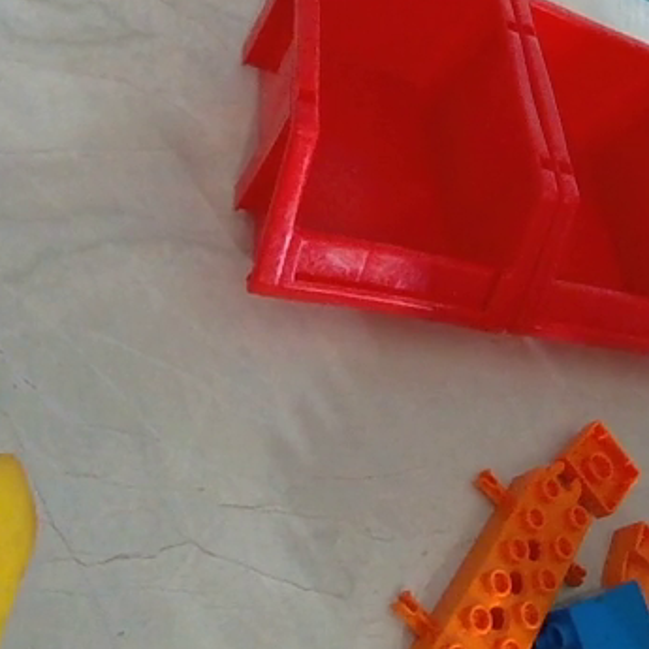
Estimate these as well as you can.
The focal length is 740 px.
Q: Camera's-eye view: which sideways move, right or left, would carry the gripper clear of the small blue brick @ (606,627)?
A: left
Q: If this image were rotated 180 degrees, which side of the small blue brick @ (606,627) would the gripper be on, right or left?
A: right
